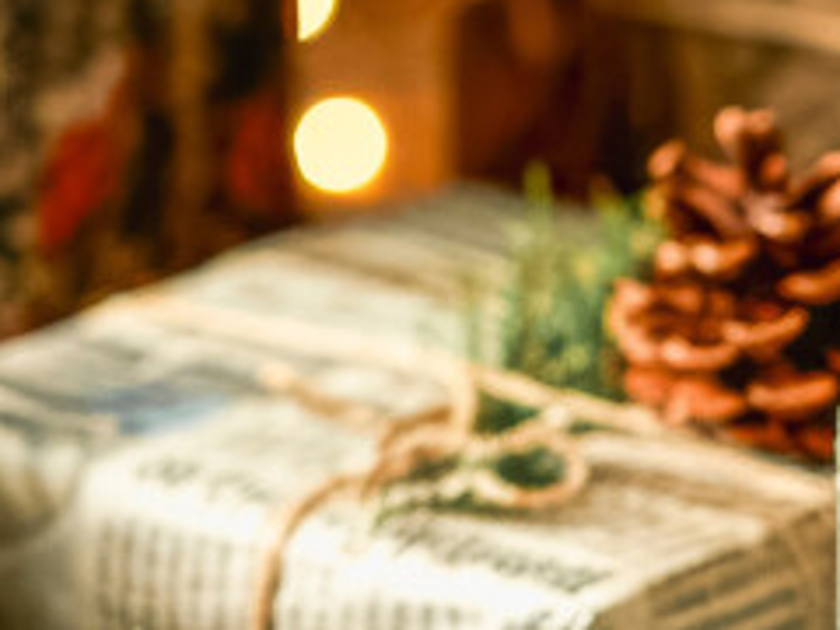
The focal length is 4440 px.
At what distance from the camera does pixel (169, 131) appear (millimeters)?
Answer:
921 mm
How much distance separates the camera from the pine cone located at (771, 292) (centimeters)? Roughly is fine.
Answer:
72 cm
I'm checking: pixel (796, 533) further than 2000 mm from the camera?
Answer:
No
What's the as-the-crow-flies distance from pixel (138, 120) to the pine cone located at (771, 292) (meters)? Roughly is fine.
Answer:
0.21 m
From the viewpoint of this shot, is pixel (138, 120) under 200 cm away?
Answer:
Yes
